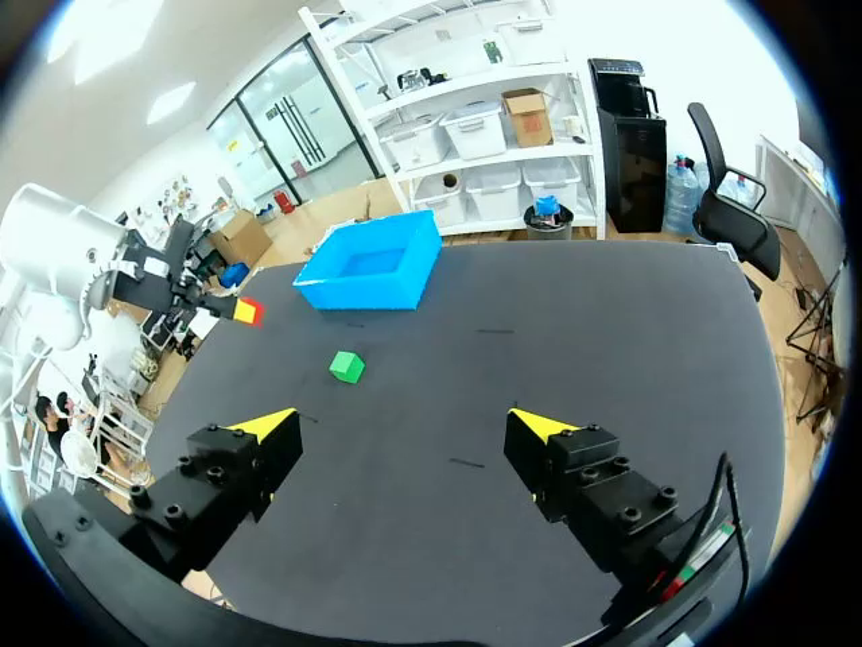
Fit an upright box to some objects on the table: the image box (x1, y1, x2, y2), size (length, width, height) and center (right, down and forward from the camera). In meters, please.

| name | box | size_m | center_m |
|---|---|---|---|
| green cube | [330, 350, 365, 384] | [0.037, 0.032, 0.027] | [-0.108, 0.061, 0.363] |

